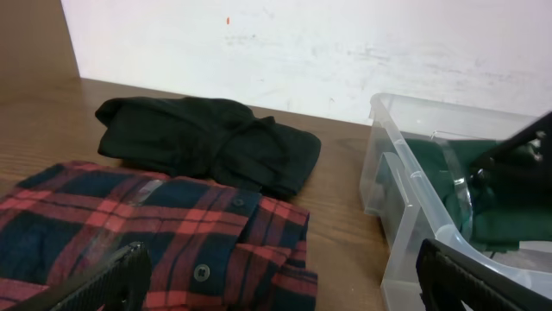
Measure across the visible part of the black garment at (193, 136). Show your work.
True size ≈ 32.1 cm
Opposite edges: (96, 116), (315, 162)
Size in the image = √((315 - 96)² + (162 - 116)²) = 224 px
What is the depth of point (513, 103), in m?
0.536
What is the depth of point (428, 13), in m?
0.483
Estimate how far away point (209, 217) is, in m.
0.233
